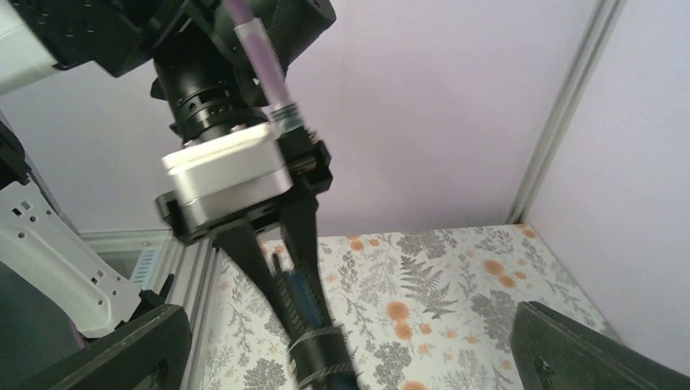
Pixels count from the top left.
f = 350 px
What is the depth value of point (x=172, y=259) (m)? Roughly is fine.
~0.70 m
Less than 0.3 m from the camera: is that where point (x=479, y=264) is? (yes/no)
no
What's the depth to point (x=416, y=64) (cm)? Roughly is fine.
~61 cm
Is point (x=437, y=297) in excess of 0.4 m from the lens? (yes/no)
yes
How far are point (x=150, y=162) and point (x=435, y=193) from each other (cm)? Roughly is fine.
~59 cm
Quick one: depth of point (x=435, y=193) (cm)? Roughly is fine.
~79 cm
